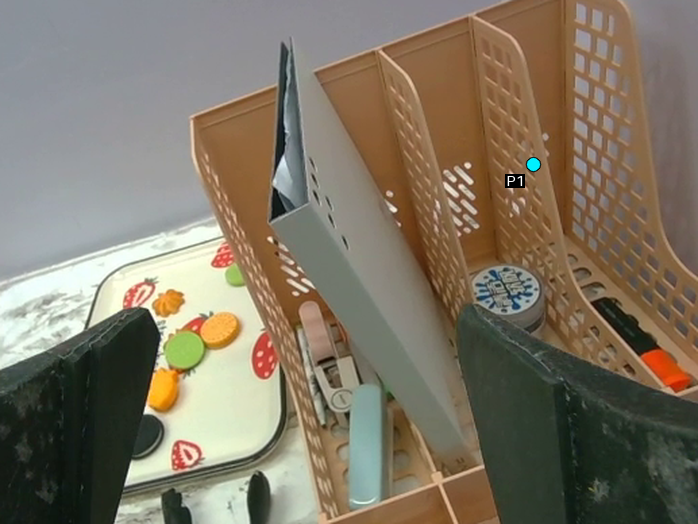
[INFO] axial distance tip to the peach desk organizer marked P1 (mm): 234
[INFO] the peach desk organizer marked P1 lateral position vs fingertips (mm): 173 to the right
